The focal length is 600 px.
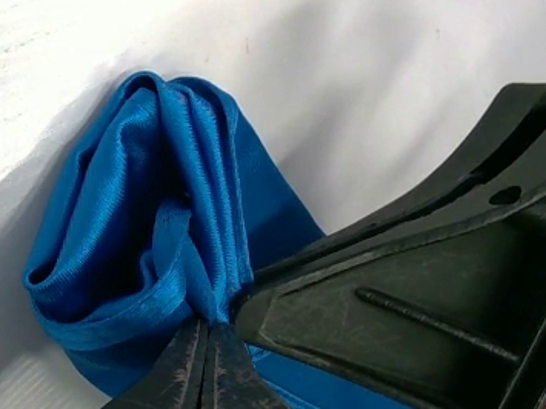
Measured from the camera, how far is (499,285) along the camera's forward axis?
0.555 feet

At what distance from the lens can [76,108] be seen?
15.6cm

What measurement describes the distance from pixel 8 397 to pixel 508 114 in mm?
166

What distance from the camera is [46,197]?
0.151 m

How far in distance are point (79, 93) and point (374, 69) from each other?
0.545 feet

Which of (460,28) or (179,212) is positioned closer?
(179,212)

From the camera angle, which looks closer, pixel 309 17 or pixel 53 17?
pixel 53 17

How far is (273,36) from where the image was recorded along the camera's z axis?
223mm

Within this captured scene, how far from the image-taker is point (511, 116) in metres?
0.191

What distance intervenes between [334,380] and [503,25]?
323mm

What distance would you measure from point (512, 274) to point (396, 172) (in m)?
0.154

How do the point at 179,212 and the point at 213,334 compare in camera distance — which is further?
the point at 179,212

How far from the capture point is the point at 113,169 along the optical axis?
148mm

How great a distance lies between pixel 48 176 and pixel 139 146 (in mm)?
24

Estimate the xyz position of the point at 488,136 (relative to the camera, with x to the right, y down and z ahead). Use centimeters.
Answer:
(6.6, -2.1, 19.2)

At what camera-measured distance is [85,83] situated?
0.517 feet

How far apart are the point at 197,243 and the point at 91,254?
26 millimetres

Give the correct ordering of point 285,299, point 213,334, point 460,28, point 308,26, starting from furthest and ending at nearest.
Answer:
point 460,28 → point 308,26 → point 285,299 → point 213,334

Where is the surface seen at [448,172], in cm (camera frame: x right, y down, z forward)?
(5.3, -0.9, 18.8)

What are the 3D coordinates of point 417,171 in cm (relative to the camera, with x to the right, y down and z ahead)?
(8.0, -1.8, 34.2)

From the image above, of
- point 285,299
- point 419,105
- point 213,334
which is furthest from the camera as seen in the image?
point 419,105

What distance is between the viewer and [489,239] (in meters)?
0.166

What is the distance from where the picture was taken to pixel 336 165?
0.883ft
